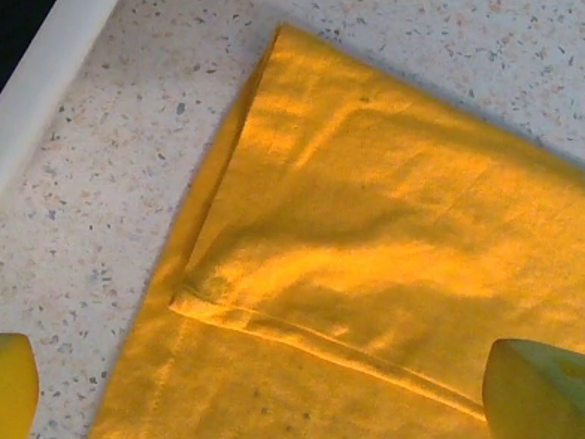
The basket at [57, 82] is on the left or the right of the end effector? I'm going with left.
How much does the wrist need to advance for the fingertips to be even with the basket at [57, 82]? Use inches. It's 2.7 in.
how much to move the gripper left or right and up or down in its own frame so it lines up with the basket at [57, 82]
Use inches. Move the gripper 2.0 in to the left and 0.9 in up.
